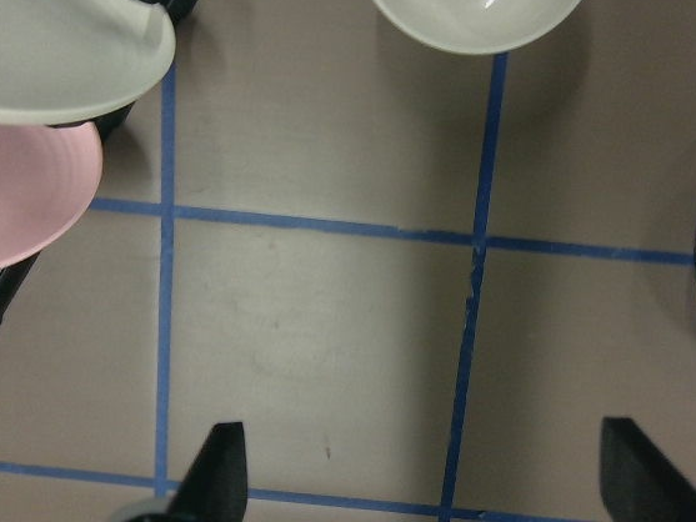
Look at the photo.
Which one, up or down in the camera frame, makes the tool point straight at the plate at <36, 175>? up
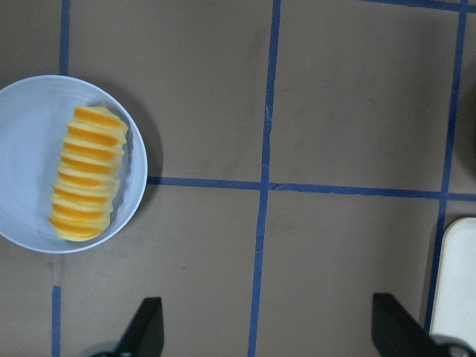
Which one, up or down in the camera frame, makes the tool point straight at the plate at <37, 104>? up
